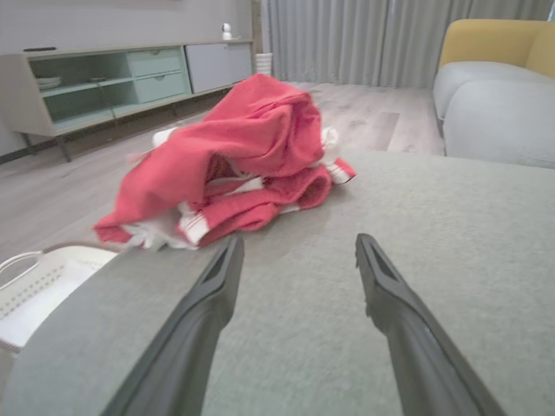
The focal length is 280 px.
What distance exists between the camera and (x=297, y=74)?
3.737 metres

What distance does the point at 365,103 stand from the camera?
2515mm

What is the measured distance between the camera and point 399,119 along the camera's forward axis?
2029 millimetres

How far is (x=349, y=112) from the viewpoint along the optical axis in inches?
87.65

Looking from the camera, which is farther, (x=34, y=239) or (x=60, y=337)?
(x=34, y=239)

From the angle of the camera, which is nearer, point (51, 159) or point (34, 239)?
point (34, 239)

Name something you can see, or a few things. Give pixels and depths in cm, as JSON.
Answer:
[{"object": "garment", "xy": [240, 161], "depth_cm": 24.8}, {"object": "white laundry basket", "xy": [27, 292], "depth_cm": 58.8}]

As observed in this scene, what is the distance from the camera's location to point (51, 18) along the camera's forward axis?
1.595 m

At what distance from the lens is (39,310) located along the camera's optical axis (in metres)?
0.569

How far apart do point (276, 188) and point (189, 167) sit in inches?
3.68

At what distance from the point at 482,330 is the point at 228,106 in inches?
10.46

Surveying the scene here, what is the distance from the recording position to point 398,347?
0.224 ft

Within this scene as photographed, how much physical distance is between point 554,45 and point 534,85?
3.509ft

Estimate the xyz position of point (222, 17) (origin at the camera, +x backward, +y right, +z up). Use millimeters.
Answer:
(-2770, -515, 1814)

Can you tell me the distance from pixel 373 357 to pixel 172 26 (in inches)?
109.06

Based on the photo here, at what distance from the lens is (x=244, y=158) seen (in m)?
0.240

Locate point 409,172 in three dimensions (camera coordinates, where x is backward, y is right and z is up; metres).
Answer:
(-0.348, 0.167, 0.045)

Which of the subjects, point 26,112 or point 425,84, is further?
point 425,84
